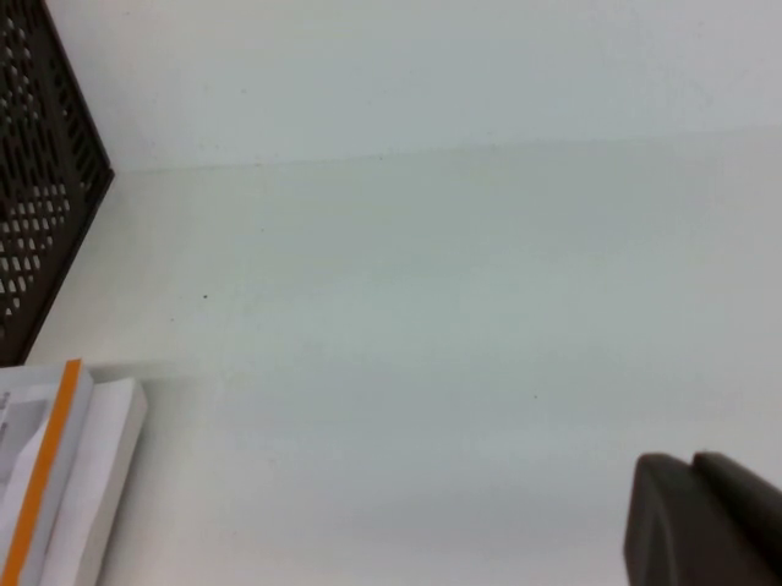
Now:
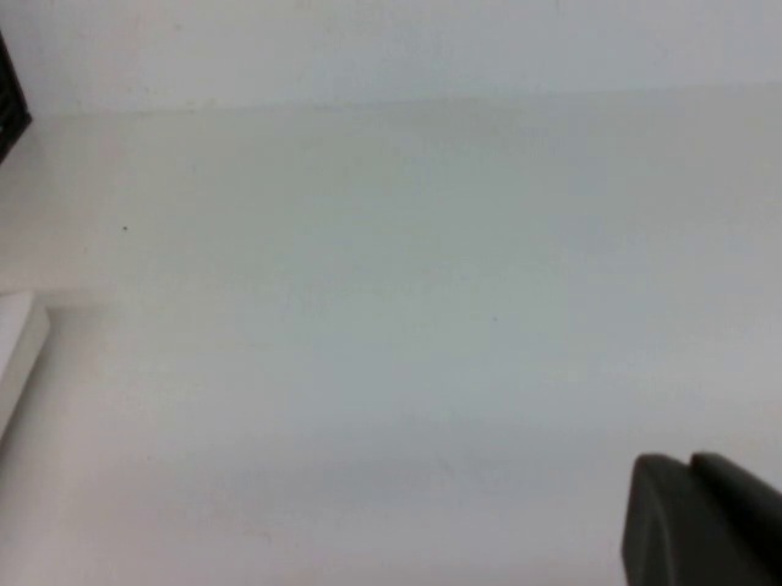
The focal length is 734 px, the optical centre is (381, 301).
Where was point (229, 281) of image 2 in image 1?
[298, 354]
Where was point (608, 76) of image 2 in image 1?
[656, 123]
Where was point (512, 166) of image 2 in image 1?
[558, 228]
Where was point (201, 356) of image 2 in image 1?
[277, 432]
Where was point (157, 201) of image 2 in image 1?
[231, 266]
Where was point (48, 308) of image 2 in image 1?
[144, 384]
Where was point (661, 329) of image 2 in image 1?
[693, 411]
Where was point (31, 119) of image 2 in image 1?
[113, 174]
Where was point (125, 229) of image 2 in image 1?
[205, 297]
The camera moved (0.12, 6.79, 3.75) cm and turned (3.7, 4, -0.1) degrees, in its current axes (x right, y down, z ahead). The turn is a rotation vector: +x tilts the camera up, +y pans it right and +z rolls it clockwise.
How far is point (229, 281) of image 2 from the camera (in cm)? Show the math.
Same point in image 1: (298, 354)
Lens distortion: small
Corrected for the turn = (298, 354) rotated by (-3.7, -4, 0.1) degrees = (245, 403)
Shift in y = 403 - 281 = 122 px
Pixels from centre = 403 - 301 = 102 px
Depth = (focal length * move down - pixels from centre * move ahead) / shift = (734 * 6.79 - 102 * 3.75) / 122 = (4983.86 - 382.5) / 122 = 4601.36 / 122 = 37.7 cm
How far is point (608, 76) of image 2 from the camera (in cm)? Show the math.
Same point in image 1: (656, 123)
Lens distortion: small
Corrected for the turn = (656, 123) rotated by (-3.7, -4, 0.1) degrees = (596, 176)
Shift in y = 176 - 76 = 100 px
Pixels from centre = 176 - 301 = -125 px
Depth = (focal length * move down - pixels from centre * move ahead) / shift = (734 * 6.79 - (-125) * 3.75) / 100 = (4983.86 - (-468.75)) / 100 = 5452.61 / 100 = 54.5 cm
